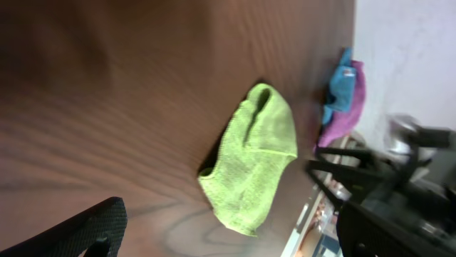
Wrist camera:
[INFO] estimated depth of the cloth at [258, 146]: 0.343 metres
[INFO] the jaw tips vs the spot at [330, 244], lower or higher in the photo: higher
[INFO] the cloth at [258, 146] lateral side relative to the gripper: right
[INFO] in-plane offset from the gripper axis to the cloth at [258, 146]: right by 0.043 metres; down by 0.102 metres
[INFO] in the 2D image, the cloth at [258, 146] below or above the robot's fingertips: above
